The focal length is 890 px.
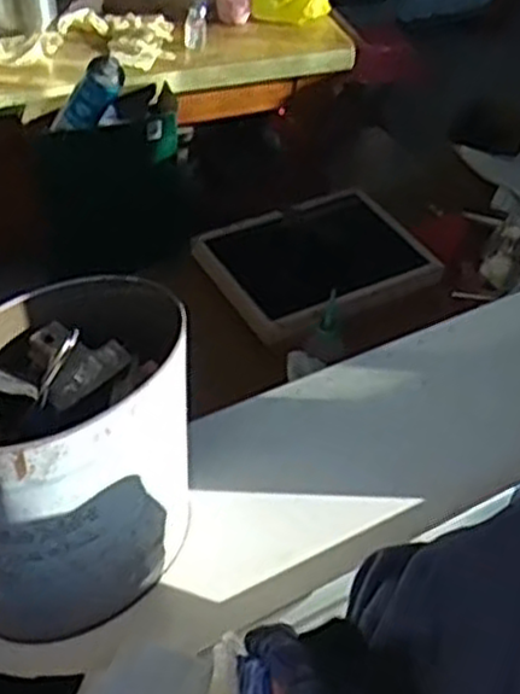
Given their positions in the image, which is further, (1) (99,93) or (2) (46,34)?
(2) (46,34)

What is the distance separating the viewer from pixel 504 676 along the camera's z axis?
0.969ft

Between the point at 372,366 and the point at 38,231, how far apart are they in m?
1.331

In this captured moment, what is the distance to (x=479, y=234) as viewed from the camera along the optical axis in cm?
100.5

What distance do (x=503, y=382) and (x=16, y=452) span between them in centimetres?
34.6

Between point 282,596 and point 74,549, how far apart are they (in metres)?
0.118

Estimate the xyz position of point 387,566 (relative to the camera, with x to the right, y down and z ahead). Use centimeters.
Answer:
(4.8, 8.3, 33.3)

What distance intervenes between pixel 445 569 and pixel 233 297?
0.659 metres

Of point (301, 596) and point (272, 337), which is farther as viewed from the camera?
point (272, 337)

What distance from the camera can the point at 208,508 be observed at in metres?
0.472

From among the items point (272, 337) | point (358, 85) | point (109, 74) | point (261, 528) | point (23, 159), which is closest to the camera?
point (261, 528)

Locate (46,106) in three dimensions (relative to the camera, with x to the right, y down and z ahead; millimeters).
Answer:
(-377, -423, 1590)

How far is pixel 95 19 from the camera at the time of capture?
1.716 meters

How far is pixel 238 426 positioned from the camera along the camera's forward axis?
0.521 meters

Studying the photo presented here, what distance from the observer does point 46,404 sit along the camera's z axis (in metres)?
0.375

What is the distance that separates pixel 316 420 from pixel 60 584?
194mm

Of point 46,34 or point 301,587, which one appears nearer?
point 301,587

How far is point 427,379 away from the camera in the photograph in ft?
1.818

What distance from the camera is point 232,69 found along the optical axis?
5.838 feet

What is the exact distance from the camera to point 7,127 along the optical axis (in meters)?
1.599

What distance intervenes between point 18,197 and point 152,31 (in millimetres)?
404

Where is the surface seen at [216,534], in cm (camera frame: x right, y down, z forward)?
(-2.3, 9.8, 46.3)

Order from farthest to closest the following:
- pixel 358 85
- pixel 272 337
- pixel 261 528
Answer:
pixel 358 85 → pixel 272 337 → pixel 261 528
